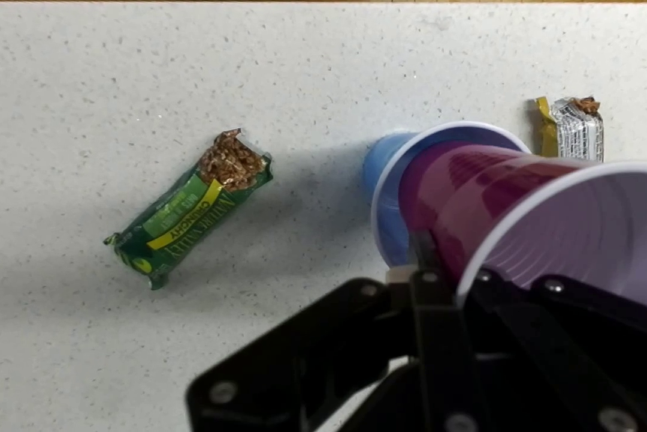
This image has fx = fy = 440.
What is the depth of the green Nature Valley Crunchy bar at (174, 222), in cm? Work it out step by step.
Real span: about 12.0 cm
Endpoints: (129, 266), (252, 147)
Span in the image = sqrt((252 - 129)^2 + (266 - 147)^2) = 171 px
Depth = focal length * real span / span in the image = 440 * 12.0 / 171 = 30.9 cm
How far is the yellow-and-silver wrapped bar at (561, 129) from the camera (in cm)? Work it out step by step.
Real span: about 4.6 cm
Endpoints: (537, 129), (603, 129)
Span in the image = 603 - 537 = 66 px
Depth = focal length * real span / span in the image = 440 * 4.6 / 66 = 30.7 cm
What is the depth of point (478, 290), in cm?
12.3
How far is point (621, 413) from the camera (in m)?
0.07
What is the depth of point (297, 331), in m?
0.10
